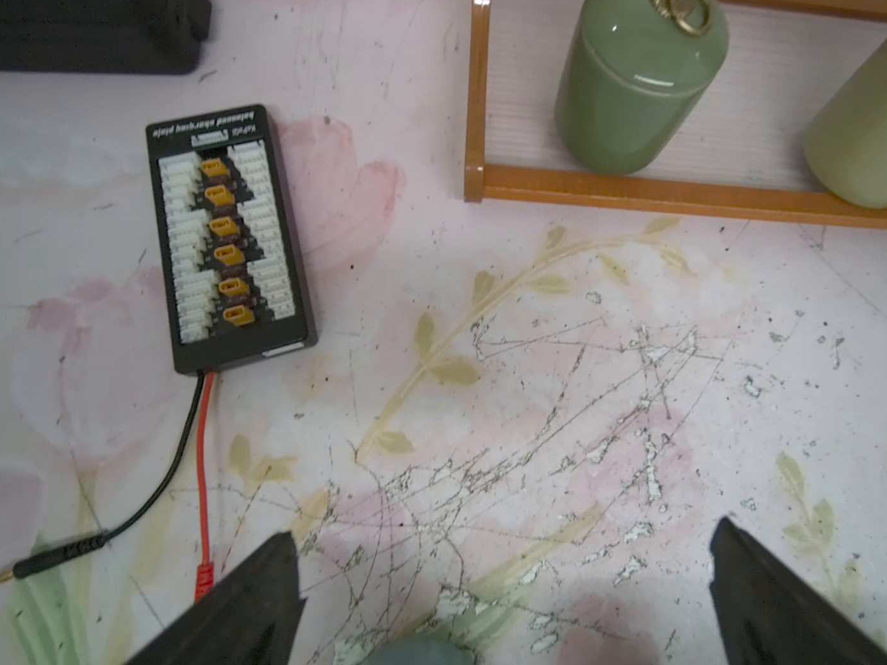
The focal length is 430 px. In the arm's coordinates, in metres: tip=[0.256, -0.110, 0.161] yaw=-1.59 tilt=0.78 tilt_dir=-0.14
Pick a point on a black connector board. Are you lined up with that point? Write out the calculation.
Black connector board: at (230, 249)
Spot straight below the gripper: (478, 498)
Error right in the picture: about -0.137 m
Error up in the picture: about 0.122 m
Picture right, in the arm's axes = (cos(yaw), sin(yaw)) = (cos(-1.59), sin(-1.59)) = (-0.019, -1.000)
Picture up, in the arm's axes = (-sin(yaw), cos(yaw)) = (1.000, -0.019)
Move = error right * picture right + error up * picture up = -0.137 * (-0.019, -1.000) + 0.122 * (1.000, -0.019) = (0.125, 0.135) m
Target = tip + move = (0.256, -0.110) + (0.125, 0.135) = (0.381, 0.025) m
Distance to move = sqrt(0.125^2 + 0.135^2) = 0.184 m
Lined up (within 0.02 m)? 0.184 >= 0.02, so no
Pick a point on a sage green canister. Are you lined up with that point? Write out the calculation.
Sage green canister: at (650, 42)
Spot straight below the gripper: (478, 498)
Error right in the picture: about 0.072 m
Error up in the picture: about 0.190 m
Picture right, in the arm's axes = (cos(yaw), sin(yaw)) = (cos(-1.59), sin(-1.59)) = (-0.019, -1.000)
Picture up, in the arm's axes = (-sin(yaw), cos(yaw)) = (1.000, -0.019)
Move = error right * picture right + error up * picture up = 0.072 * (-0.019, -1.000) + 0.190 * (1.000, -0.019) = (0.189, -0.076) m
Target = tip + move = (0.256, -0.110) + (0.189, -0.076) = (0.445, -0.186) m
Distance to move = sqrt(0.189^2 + (-0.076)^2) = 0.204 m
Lined up (within 0.02 m)? 0.204 >= 0.02, so no
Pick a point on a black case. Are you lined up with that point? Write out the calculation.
Black case: at (106, 7)
Spot straight below the gripper: (478, 498)
Error right in the picture: about -0.204 m
Error up in the picture: about 0.235 m
Picture right, in the arm's axes = (cos(yaw), sin(yaw)) = (cos(-1.59), sin(-1.59)) = (-0.019, -1.000)
Picture up, in the arm's axes = (-sin(yaw), cos(yaw)) = (1.000, -0.019)
Move = error right * picture right + error up * picture up = -0.204 * (-0.019, -1.000) + 0.235 * (1.000, -0.019) = (0.239, 0.200) m
Target = tip + move = (0.256, -0.110) + (0.239, 0.200) = (0.495, 0.090) m
Distance to move = sqrt(0.239^2 + 0.200^2) = 0.312 m
Lined up (within 0.02 m)? 0.312 >= 0.02, so no
